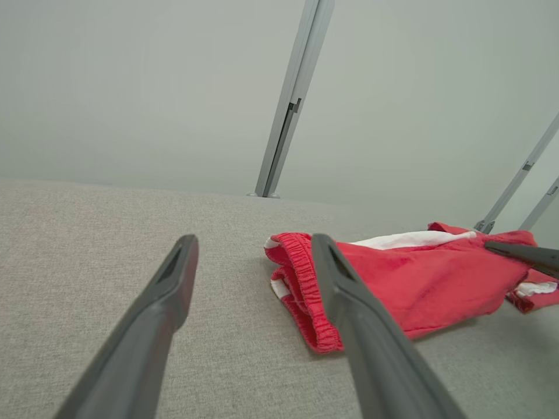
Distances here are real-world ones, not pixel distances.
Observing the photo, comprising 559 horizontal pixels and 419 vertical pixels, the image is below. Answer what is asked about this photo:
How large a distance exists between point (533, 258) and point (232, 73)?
596 mm

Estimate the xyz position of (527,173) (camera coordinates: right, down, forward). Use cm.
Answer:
(97.5, -14.3, 116.4)

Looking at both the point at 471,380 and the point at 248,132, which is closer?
the point at 471,380

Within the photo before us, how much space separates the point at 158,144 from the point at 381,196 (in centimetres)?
71.5

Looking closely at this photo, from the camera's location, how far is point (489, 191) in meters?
1.18

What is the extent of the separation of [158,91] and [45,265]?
18.36 inches

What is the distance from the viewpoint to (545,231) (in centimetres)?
110.5

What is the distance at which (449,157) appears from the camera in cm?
100.1

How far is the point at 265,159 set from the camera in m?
0.76

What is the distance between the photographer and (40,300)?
0.640 ft

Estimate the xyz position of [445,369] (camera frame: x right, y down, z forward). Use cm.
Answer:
(14.7, 14.2, 25.2)

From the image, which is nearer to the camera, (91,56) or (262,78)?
(91,56)

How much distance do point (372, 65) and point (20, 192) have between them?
0.76 meters

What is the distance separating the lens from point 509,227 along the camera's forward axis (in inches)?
47.65

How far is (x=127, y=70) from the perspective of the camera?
1.786ft

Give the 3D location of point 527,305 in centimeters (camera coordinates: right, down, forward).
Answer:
(31.8, 12.4, 37.1)

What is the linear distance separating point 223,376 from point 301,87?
2.183ft

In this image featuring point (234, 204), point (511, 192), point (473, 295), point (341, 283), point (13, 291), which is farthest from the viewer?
point (511, 192)

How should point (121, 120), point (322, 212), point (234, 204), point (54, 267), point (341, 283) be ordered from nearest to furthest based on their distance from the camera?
point (341, 283) → point (54, 267) → point (234, 204) → point (322, 212) → point (121, 120)

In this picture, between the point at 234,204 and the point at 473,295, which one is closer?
the point at 473,295

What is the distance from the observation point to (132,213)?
1.084ft

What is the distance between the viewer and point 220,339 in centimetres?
21.1

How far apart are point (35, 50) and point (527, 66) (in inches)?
50.30
